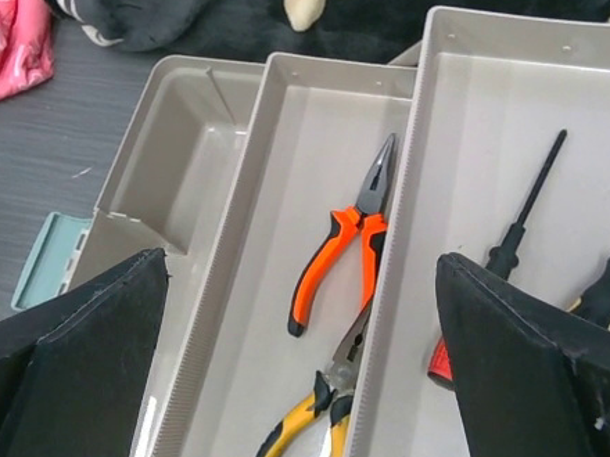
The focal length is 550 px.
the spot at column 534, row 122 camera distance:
32.6 cm
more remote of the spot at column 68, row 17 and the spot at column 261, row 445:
The spot at column 68, row 17
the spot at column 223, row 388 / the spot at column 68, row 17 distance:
56.1 cm
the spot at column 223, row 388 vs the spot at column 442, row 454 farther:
The spot at column 223, row 388
